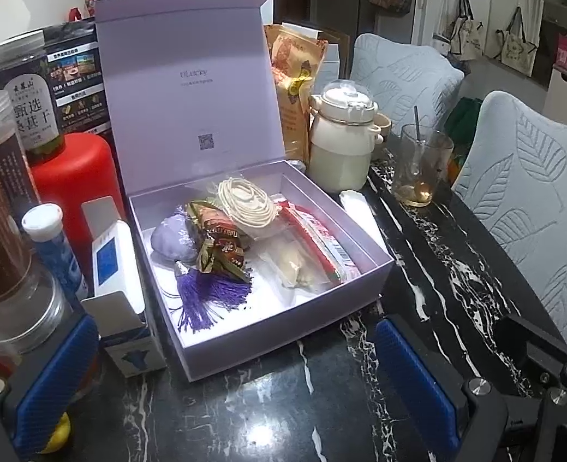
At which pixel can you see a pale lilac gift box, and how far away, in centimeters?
(366, 285), 32.6 centimeters

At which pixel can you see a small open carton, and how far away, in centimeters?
(126, 329), 21.9 centimeters

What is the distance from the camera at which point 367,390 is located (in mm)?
278

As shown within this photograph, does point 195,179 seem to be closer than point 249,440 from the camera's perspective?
No

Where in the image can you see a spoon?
(418, 130)

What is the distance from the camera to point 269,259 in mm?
361

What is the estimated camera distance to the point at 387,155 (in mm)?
641

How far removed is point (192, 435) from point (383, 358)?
0.20 metres

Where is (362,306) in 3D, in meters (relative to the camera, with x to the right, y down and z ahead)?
(0.086, 0.081, 0.349)

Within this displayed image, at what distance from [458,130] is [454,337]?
201.6 cm

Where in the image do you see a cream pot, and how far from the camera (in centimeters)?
(342, 143), 44.5 centimeters

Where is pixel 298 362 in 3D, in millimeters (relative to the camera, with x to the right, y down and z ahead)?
(16, 122, 297)

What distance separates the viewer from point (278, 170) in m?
0.47

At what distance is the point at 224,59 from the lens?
1.261ft

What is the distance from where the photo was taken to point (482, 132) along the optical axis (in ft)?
1.70

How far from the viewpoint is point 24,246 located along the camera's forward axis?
18.0 cm

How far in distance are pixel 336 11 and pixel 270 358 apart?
3.62 meters

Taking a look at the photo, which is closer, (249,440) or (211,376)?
(249,440)

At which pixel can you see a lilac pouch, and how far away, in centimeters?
(170, 239), 35.7 centimeters

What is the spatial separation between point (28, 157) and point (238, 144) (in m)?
0.26

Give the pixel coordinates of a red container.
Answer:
(75, 198)

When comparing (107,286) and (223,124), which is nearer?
(107,286)

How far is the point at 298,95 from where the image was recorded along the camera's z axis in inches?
17.14
